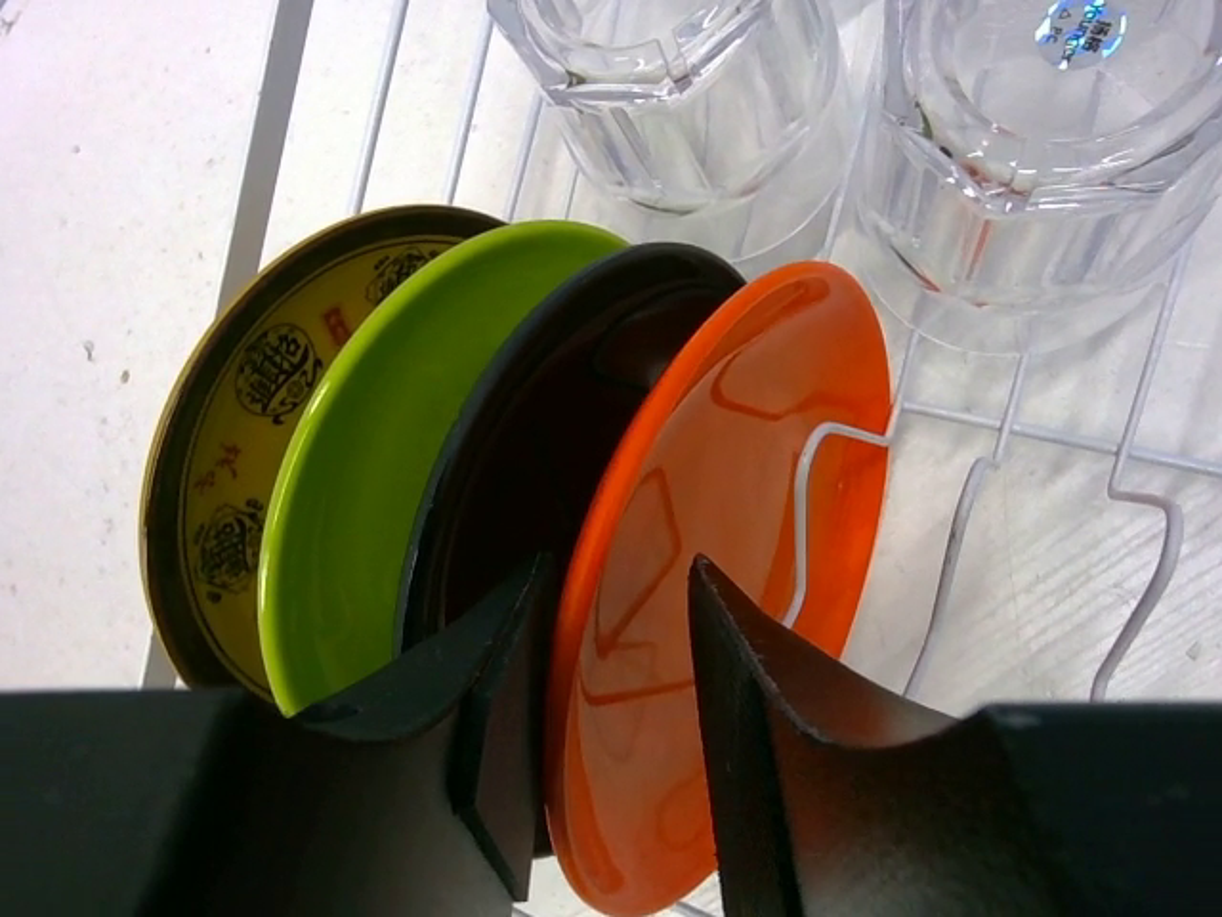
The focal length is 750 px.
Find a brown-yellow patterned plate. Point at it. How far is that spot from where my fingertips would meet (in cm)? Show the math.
Where the fingertips would meet: pixel (619, 561), depth ≈ 14.9 cm
Brown-yellow patterned plate: pixel (249, 381), depth ≈ 16.6 cm
Forward = object depth − fingertip depth = 16.6 − 14.9 = 1.7 cm
Right of the fingertips ≈ -8.2 cm
Down from the fingertips ≈ -3.8 cm
Straight-line distance = √(forward² + right² + down²) = √(1.7² + (-8.2)² + (-3.8)²) = 9.2 cm
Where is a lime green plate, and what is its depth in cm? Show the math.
Location: (379, 415)
Edge pixels: (267, 676), (523, 224)
Size in pixels = √((523 − 267)² + (676 − 224)²) = 519 px
Actual size ≈ 10.4 cm
Depth = focal length × actual size ÷ size in pixels = 750 × 10.4 ÷ 519 = 15.0 cm
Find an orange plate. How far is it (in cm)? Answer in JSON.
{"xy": [791, 358], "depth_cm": 16.0}
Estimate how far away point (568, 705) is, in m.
0.115
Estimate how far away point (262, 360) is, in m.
0.167
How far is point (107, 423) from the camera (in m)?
0.352
